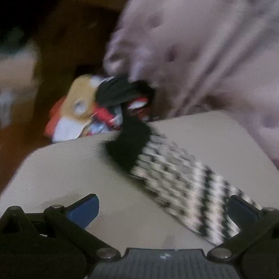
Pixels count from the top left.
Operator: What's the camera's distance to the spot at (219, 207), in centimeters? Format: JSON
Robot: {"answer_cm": 26.4}
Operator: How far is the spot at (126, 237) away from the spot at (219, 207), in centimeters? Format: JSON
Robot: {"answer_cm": 15.5}
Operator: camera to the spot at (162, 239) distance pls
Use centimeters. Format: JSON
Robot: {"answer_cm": 19.8}
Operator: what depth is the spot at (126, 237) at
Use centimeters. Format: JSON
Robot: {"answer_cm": 18.4}
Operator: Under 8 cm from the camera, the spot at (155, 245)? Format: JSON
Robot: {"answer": false}
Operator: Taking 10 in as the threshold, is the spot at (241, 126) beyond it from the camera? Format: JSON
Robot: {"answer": true}
